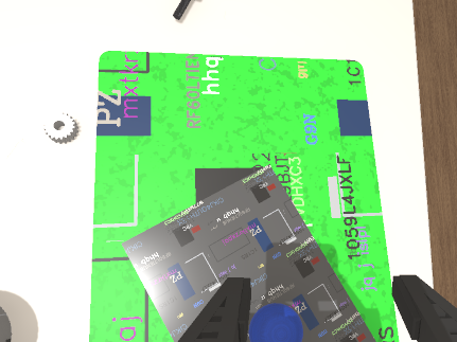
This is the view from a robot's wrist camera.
[INFO] end effector aim correction toward the ball at 276,331: 1.3 cm left and 14.5 cm down
[INFO] the gear at 59,122 from gripper fingertips: 33.3 cm
[INFO] left/right shift for the book at 280,272: 1.0 cm left
[INFO] the book at 280,272 forward separation from the jaw tips along the tool axis: 22.0 cm
